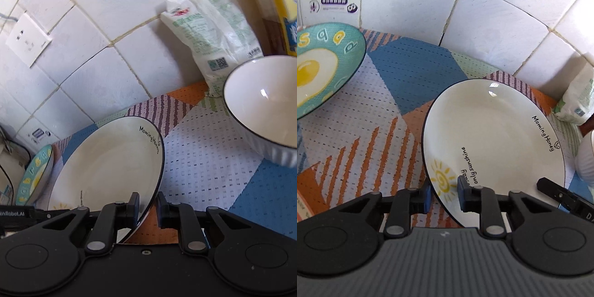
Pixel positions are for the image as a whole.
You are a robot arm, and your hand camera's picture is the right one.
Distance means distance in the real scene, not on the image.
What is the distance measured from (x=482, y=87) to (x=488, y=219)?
17.3 centimetres

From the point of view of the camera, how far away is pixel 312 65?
17.2cm

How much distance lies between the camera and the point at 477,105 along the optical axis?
197mm

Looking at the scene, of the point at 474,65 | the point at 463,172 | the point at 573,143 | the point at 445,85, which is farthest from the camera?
the point at 573,143

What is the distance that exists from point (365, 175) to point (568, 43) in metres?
0.360

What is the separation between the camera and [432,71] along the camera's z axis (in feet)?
0.758

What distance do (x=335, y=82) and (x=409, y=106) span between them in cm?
10.4

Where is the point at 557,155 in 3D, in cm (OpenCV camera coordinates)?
(15.0, 1.1, 19.5)

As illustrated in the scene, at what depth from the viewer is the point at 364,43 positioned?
7.14 inches

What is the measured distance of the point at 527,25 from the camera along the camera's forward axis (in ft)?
0.622

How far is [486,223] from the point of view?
6.5cm

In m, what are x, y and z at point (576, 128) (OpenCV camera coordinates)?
(0.310, -0.043, 0.315)

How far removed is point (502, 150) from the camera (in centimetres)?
19.6

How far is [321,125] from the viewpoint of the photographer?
0.159 meters

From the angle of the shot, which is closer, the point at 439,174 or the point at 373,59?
the point at 439,174

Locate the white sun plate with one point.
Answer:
(492,141)

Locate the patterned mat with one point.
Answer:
(401,96)

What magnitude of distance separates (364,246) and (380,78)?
8.27 inches

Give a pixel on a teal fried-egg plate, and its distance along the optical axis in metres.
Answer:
(307, 73), 0.167 metres

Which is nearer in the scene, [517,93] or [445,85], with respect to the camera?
[517,93]

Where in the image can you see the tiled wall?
(487, 29)
